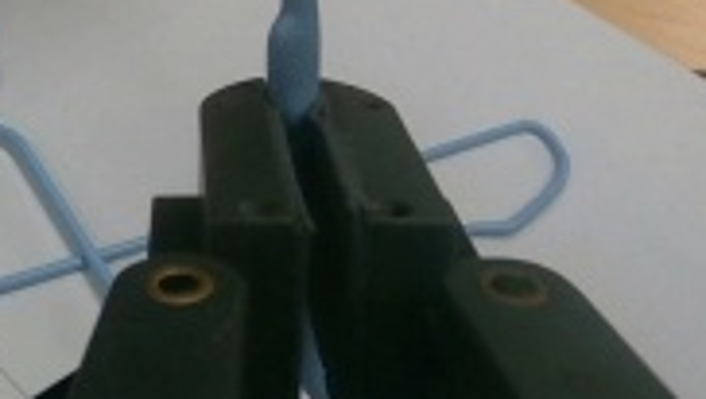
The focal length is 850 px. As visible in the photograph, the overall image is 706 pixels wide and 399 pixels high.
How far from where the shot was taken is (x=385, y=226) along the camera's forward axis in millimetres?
78

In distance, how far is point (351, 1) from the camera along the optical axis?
37.4 cm

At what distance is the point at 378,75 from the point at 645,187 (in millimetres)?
112

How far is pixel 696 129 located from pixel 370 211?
33.2 cm

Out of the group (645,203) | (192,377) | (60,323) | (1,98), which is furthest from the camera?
(645,203)

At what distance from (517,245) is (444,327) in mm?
250

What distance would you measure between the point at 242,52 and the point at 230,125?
0.253 m

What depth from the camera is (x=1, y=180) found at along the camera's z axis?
28.0 centimetres

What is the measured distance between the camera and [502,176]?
13.31 inches

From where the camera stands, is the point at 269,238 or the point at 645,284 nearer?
the point at 269,238

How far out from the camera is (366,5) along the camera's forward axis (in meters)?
0.375

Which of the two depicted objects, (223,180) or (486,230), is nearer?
(223,180)

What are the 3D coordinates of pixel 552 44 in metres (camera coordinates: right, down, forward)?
(0.087, -0.070, 0.389)

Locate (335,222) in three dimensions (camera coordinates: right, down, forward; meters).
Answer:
(-0.002, 0.002, 0.086)

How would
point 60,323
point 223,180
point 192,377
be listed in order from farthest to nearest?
point 60,323 > point 223,180 > point 192,377

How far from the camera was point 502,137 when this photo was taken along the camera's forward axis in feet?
1.147

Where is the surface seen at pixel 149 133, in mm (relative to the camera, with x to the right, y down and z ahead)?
(-76, -24, 307)

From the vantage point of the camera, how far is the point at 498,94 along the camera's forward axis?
0.363m

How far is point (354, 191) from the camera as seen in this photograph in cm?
8.3

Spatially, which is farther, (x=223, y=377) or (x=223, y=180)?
(x=223, y=180)

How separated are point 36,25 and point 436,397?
29.0 cm

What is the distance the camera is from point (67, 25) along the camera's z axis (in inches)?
12.82
